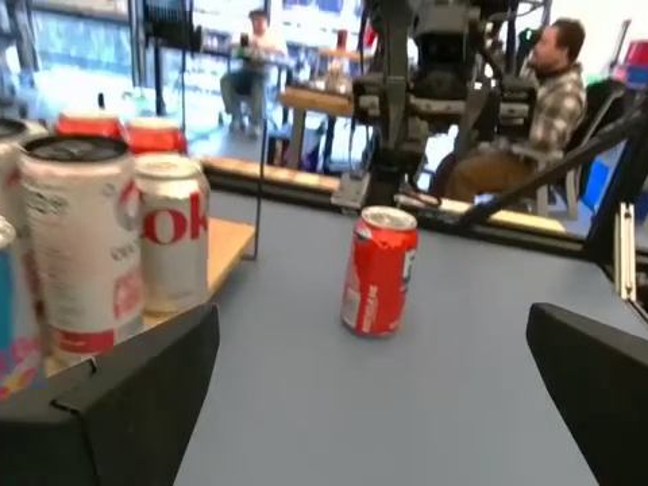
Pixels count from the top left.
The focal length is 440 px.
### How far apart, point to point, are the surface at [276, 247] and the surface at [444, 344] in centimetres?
27

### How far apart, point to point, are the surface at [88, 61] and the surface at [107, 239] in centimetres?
465

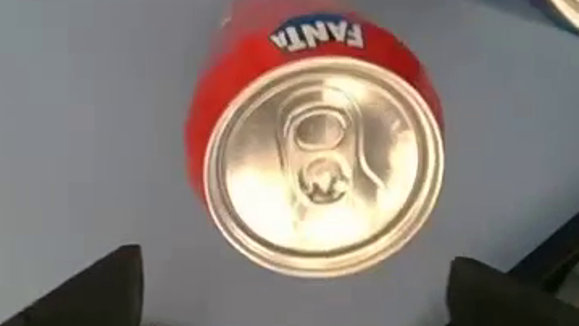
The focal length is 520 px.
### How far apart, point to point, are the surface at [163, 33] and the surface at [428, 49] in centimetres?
11

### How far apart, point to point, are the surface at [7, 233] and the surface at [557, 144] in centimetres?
27

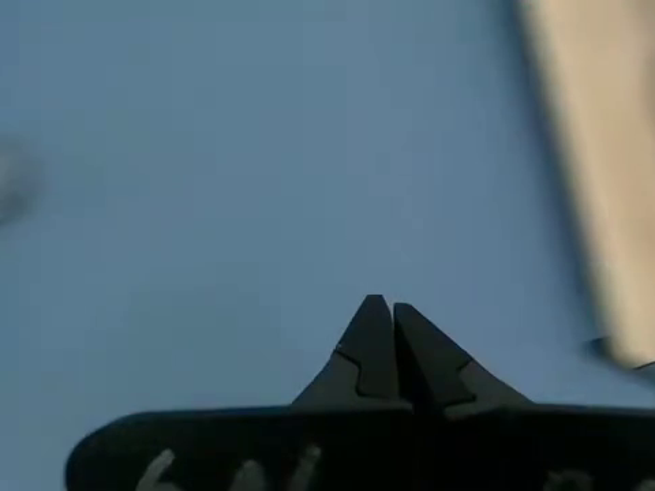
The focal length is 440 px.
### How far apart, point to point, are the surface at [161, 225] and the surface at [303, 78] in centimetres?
15

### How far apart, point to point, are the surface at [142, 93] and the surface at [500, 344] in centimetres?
32

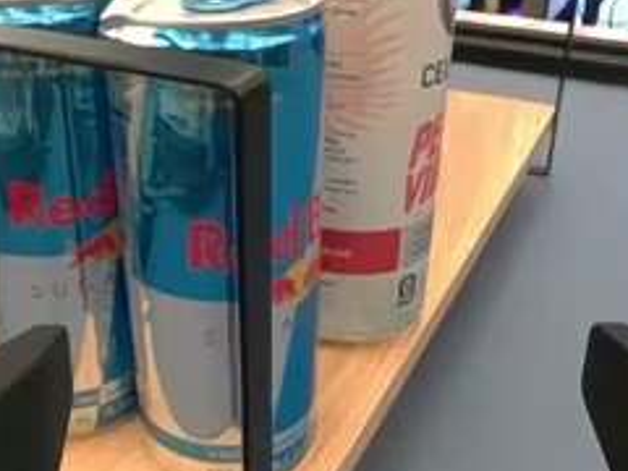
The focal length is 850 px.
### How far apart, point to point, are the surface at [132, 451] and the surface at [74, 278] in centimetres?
6

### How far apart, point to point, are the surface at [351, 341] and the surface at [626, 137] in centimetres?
40

